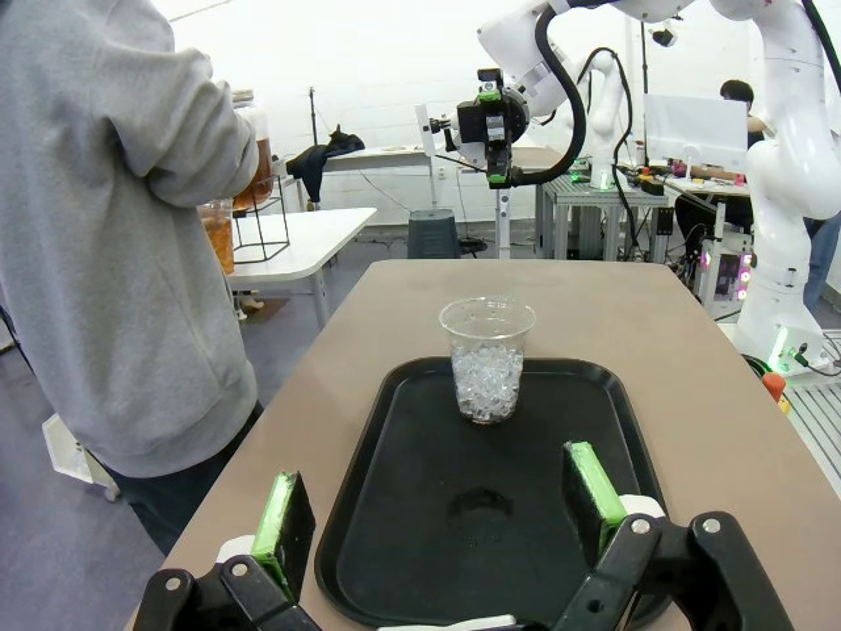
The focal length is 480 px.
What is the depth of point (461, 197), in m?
3.751
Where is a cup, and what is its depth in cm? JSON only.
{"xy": [475, 342], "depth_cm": 41.5}
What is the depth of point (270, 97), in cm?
378.5
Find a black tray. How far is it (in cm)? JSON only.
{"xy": [448, 531], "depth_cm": 35.0}
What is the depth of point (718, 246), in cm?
226.4
